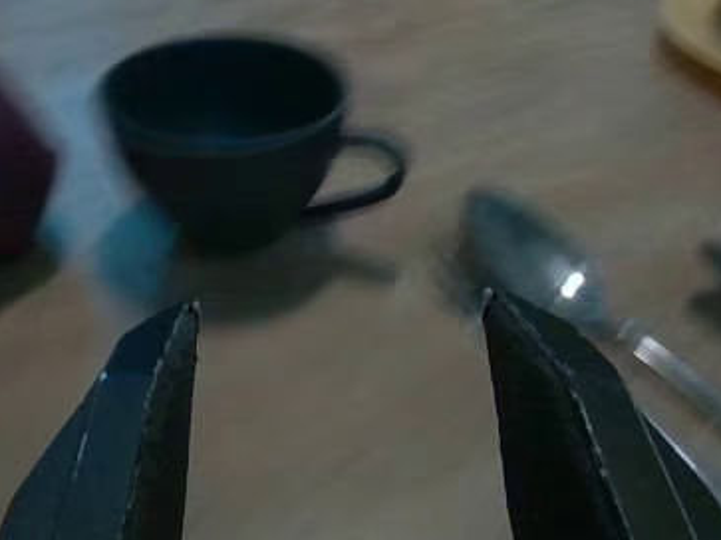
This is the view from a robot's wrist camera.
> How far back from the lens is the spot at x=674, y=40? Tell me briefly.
About 46.7 cm from the camera.
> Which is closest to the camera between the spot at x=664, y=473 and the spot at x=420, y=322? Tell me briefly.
The spot at x=664, y=473 is nearer.
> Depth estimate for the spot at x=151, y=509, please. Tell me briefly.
Looks like 7.5 cm.
